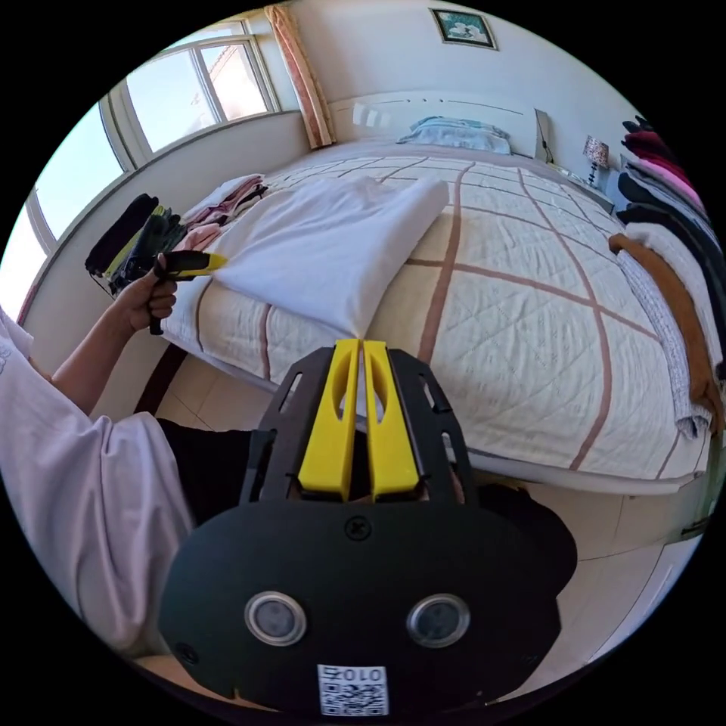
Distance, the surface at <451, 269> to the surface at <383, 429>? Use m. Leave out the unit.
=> 0.197
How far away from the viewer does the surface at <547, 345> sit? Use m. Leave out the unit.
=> 0.143
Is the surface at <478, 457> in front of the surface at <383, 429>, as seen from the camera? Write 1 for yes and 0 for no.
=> 0
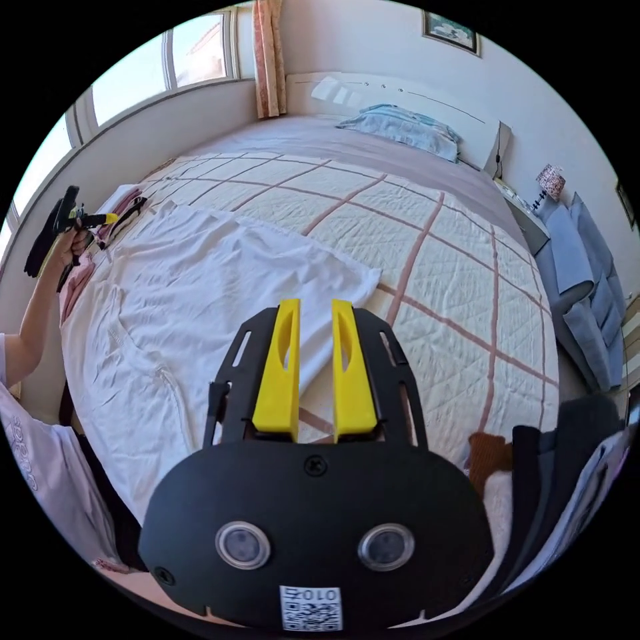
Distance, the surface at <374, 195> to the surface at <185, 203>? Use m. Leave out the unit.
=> 0.496
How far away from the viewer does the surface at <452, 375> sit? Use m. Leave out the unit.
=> 0.207
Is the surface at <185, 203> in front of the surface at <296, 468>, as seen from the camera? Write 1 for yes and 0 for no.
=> 0
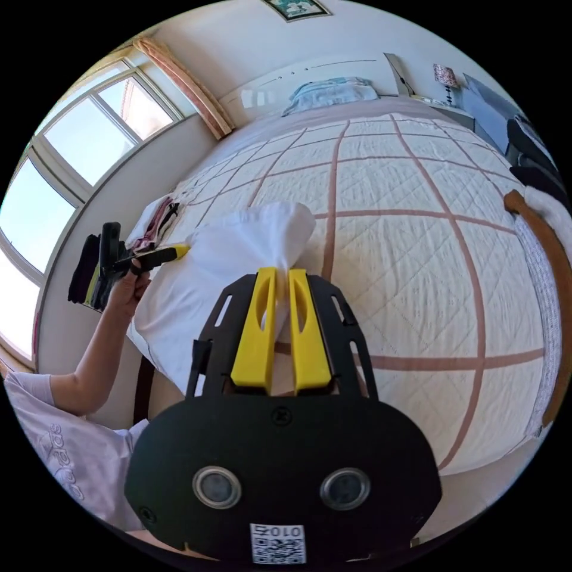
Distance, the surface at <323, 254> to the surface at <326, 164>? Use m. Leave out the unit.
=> 0.262
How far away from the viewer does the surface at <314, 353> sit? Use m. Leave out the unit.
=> 0.069
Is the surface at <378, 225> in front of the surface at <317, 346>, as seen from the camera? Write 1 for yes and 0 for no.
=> 0
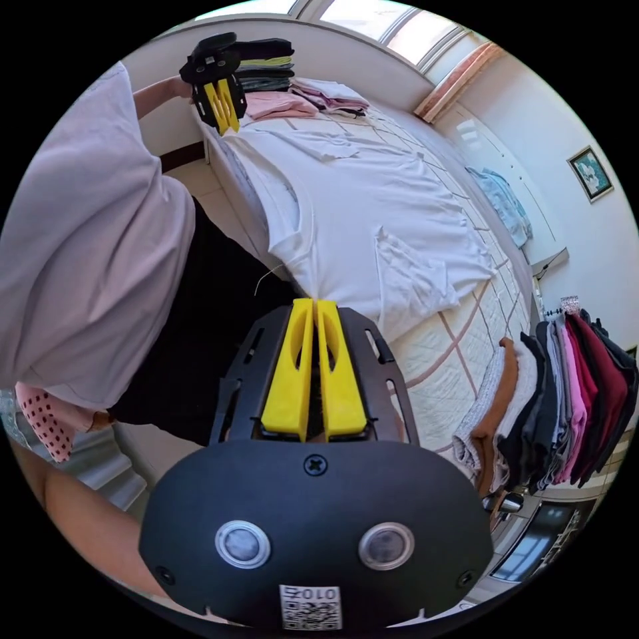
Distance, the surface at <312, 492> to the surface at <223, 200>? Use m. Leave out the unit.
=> 1.219
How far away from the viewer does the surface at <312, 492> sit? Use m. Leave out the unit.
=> 0.040
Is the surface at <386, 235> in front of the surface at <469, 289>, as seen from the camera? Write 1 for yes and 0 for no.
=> 1
